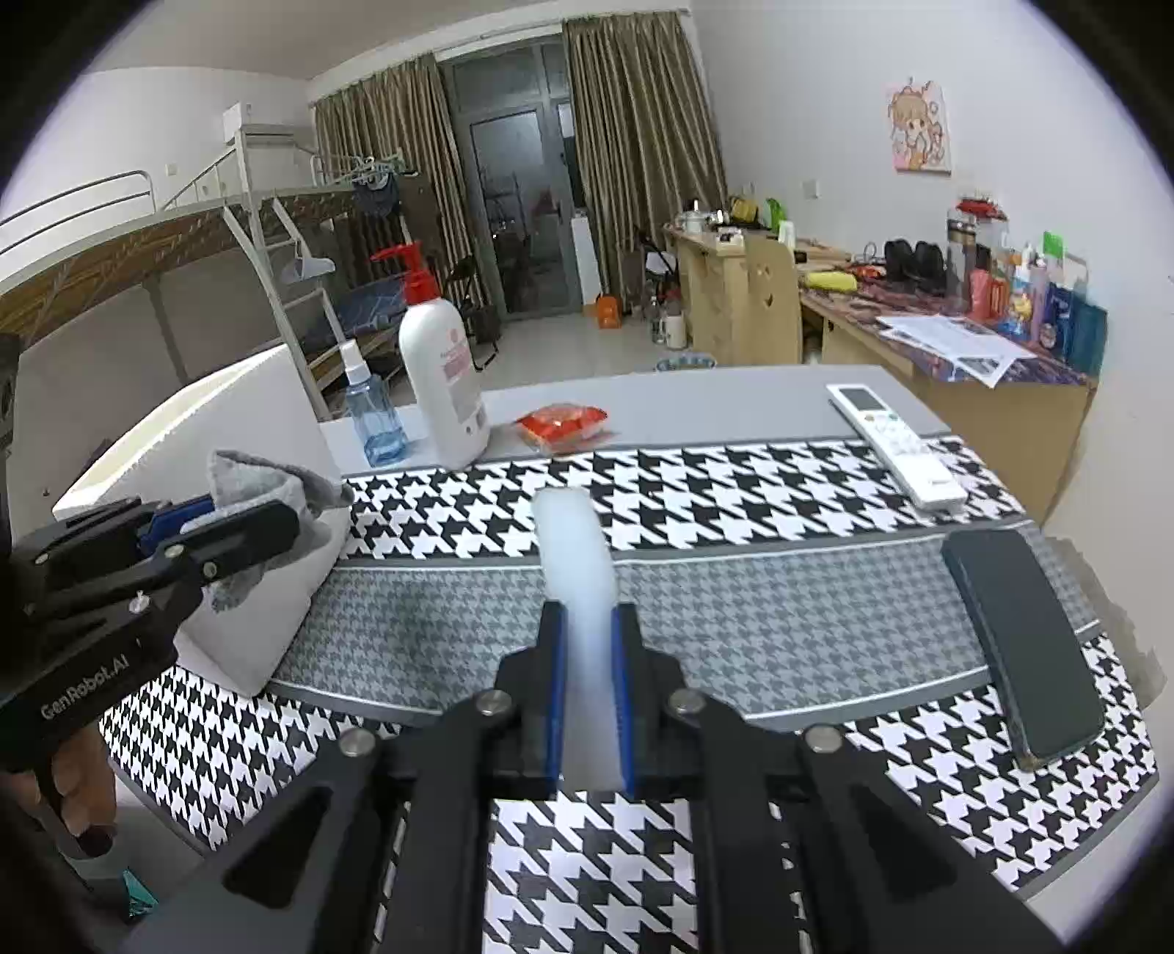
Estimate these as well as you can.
1. hey, in this photo is the black-and-white houndstooth cloth at column 734, row 500 on the left or right side of the white pump bottle at column 441, row 382?
Right
2. To reach the small blue spray bottle at column 371, row 419, which way would the black-and-white houndstooth cloth at column 734, row 500 need to slide across the image, right or left?
Left
3. When the white foam strip is moved to the small blue spray bottle at column 371, row 419, does it go right or left in the photo?
Left
